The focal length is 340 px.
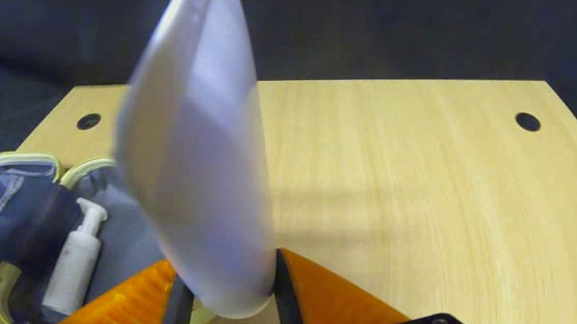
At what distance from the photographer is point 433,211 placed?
425 millimetres

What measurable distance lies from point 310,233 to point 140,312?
33.4cm

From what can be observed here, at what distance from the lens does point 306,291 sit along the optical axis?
118 mm

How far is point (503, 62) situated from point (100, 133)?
0.837m

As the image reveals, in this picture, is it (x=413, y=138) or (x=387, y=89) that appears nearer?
(x=413, y=138)

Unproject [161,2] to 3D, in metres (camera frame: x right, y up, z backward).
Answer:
(-0.192, 0.280, -0.435)

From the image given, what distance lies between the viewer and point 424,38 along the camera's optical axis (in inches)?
19.92

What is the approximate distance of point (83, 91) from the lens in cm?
68.3

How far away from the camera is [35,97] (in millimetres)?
582

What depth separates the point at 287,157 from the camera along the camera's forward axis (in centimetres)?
51.5

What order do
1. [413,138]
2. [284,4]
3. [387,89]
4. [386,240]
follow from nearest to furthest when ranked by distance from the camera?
[386,240] < [284,4] < [413,138] < [387,89]

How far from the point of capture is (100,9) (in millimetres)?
429

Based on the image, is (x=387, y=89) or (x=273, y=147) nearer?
(x=273, y=147)

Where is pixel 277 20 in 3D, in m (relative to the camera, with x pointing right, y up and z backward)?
(-0.011, 0.250, -0.480)

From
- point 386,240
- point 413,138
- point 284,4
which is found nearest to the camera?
point 386,240

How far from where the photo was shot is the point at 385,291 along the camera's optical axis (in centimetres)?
35.1

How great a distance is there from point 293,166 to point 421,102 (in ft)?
0.940

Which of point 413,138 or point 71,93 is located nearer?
point 413,138

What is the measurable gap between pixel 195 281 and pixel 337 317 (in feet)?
0.162

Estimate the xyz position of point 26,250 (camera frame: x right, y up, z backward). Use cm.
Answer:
(-30.2, -14.0, -29.8)

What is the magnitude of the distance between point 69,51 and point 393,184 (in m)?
0.626

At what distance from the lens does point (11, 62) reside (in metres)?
0.487

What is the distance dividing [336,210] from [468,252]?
0.640 ft
